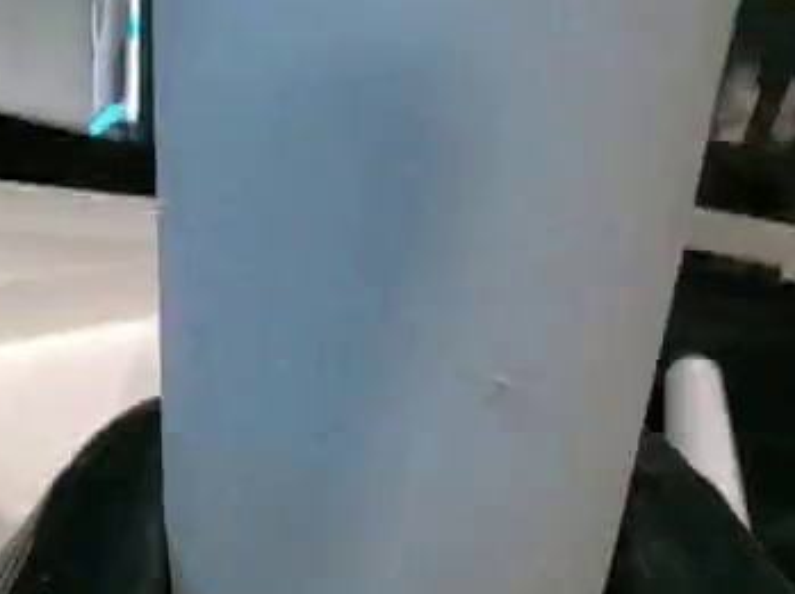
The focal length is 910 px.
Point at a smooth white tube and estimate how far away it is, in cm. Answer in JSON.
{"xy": [440, 30], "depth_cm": 5.4}
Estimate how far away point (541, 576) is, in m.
0.072
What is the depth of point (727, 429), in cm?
36.1
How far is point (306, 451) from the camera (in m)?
0.066
